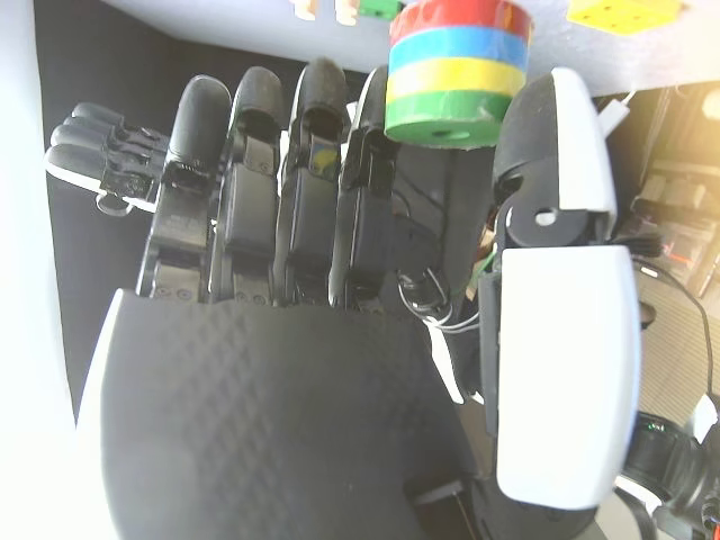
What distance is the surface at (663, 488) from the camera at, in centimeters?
Estimated at 43.1 centimeters.
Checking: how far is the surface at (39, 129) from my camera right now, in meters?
About 0.383 meters from the camera.
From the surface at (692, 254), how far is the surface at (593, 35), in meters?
Approximately 1.690 meters.
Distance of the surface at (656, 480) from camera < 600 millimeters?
Yes.
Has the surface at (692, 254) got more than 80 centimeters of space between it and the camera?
Yes.
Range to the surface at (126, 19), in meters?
Roughly 0.434 meters.
